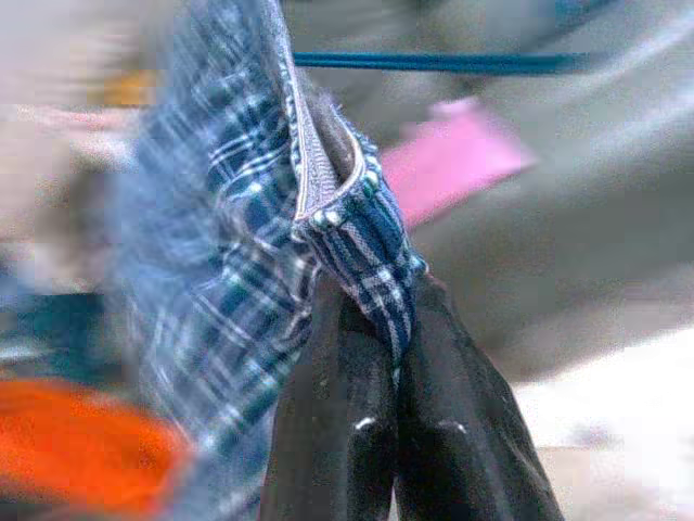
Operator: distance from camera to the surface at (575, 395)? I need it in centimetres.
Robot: 85.1 cm
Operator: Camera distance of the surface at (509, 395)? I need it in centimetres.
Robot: 6.3 cm
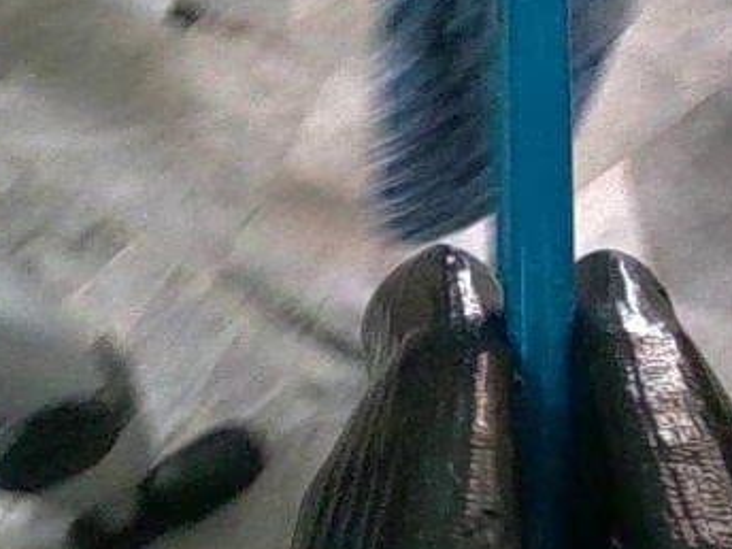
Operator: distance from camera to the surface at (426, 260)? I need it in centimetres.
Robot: 8.8 cm
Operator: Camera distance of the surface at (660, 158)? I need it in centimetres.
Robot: 93.2 cm
